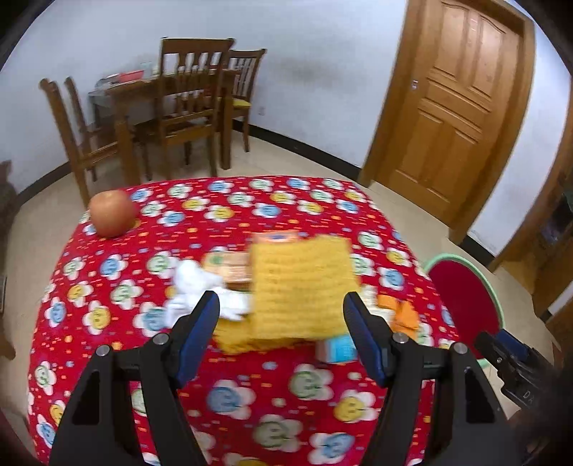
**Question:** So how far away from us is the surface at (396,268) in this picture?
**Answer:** about 0.282 m

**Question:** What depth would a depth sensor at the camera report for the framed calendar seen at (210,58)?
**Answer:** I don't see a framed calendar.

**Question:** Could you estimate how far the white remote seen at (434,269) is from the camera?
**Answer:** The camera can't see the white remote from here.

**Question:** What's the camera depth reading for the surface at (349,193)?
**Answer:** about 0.417 m

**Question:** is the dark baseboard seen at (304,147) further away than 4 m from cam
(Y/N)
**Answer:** N

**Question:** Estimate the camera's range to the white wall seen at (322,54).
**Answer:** about 1.259 m

